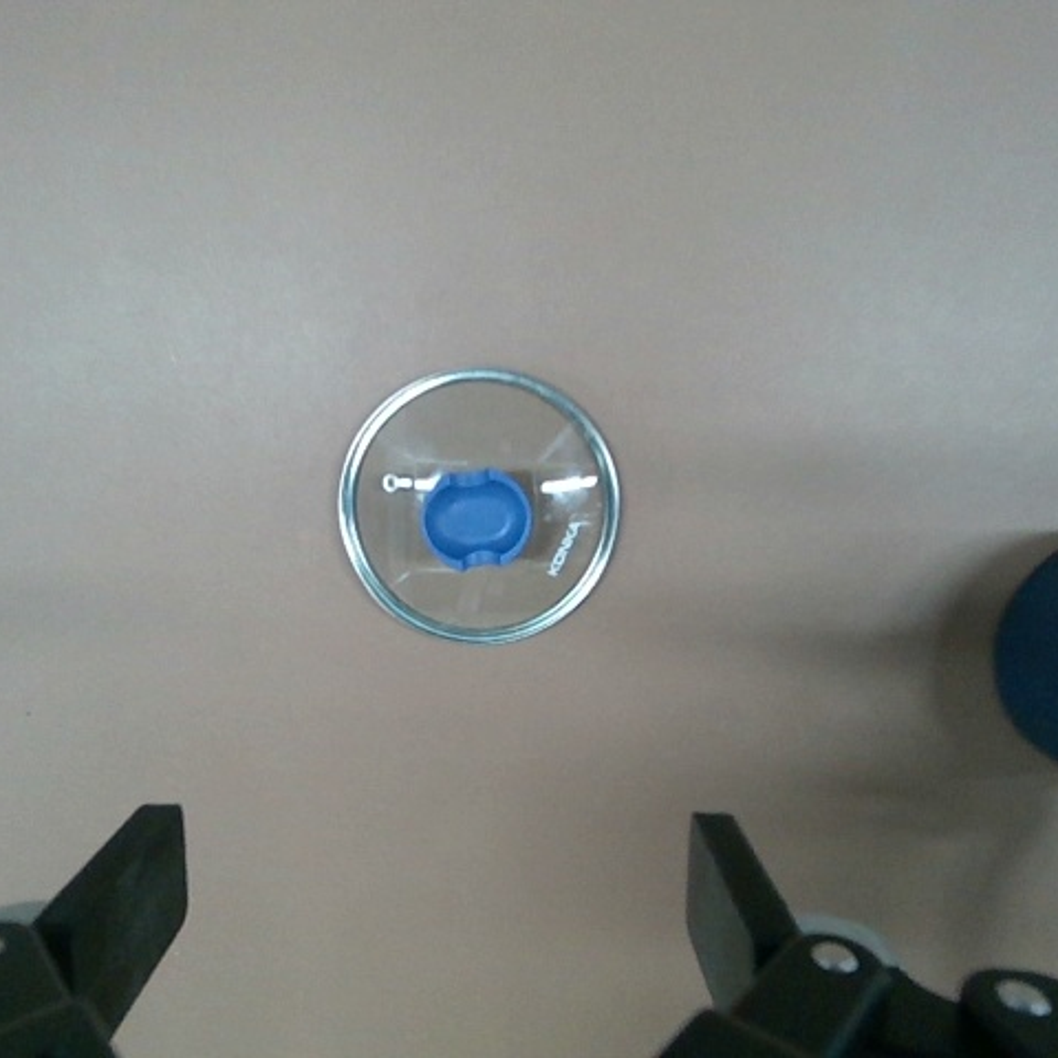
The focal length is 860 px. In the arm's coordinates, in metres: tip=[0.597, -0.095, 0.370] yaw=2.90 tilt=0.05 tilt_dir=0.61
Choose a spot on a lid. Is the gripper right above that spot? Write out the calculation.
Lid: pixel (481, 503)
Where the gripper would land: (496, 560)
Error right in the image ≈ -0.006 m
Error up in the image ≈ 0.042 m
Image right, in the arm's axes = (cos(yaw), sin(yaw)) = (cos(2.90), sin(2.90)) = (-0.971, 0.239)
Image up, in the arm's axes = (-sin(yaw), cos(yaw)) = (-0.239, -0.971)
Move = error right × image right + error up × image up = -0.006 × (-0.971, 0.239) + 0.042 × (-0.239, -0.971) = (-0.004, -0.042) m
Target = tip + move = (0.597, -0.095) + (-0.004, -0.042) = (0.593, -0.137) m
Distance to move = √((-0.004)² + (-0.042)²) = 0.042 m
Lined up (within 0.02 m)? 0.042 ≥ 0.02, so no
